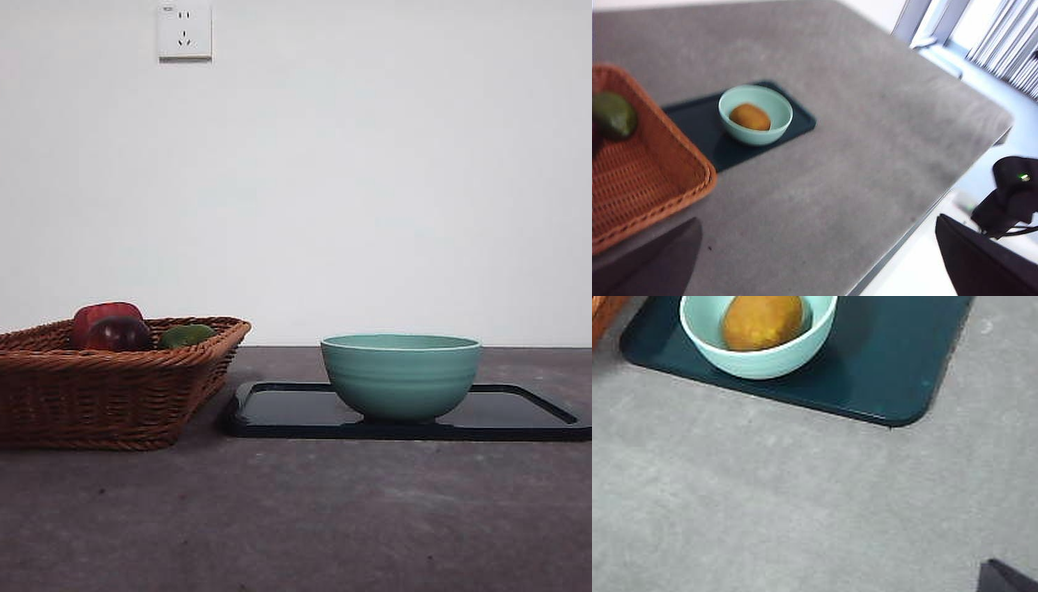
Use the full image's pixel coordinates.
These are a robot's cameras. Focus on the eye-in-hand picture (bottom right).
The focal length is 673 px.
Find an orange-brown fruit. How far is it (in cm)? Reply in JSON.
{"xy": [763, 313], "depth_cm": 51.1}
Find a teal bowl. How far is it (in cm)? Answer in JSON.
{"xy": [806, 343], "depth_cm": 48.0}
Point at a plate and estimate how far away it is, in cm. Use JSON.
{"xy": [898, 350], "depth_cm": 52.0}
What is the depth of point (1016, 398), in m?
0.48
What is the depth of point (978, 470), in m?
0.45
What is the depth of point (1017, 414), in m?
0.47
